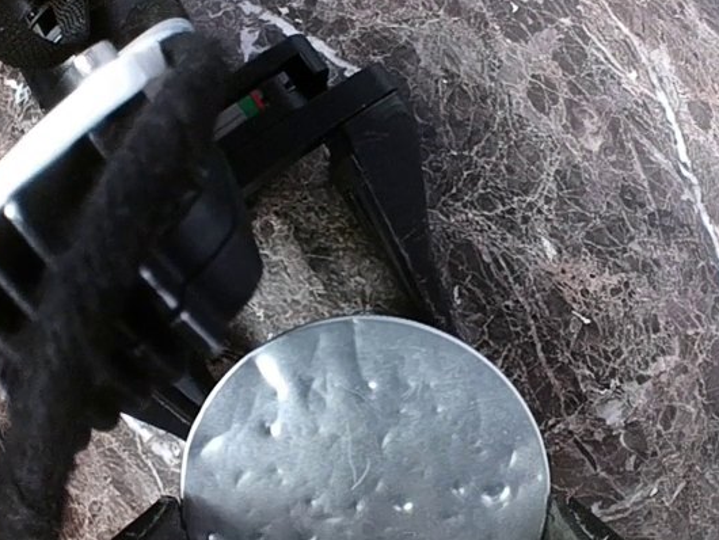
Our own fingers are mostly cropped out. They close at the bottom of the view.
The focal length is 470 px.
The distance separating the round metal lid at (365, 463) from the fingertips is 1.6cm.
